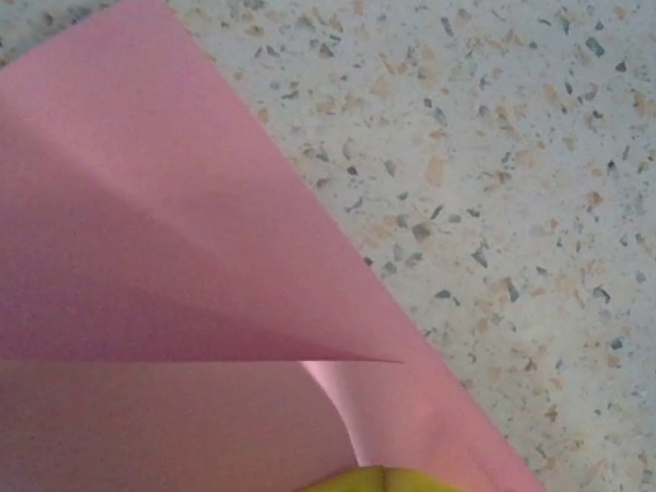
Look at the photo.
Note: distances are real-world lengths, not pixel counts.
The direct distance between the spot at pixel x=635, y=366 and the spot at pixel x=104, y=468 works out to 3.9 in.
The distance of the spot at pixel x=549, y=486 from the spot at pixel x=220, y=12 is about 3.9 in.
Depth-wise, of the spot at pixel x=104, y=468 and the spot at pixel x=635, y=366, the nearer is the spot at pixel x=104, y=468.
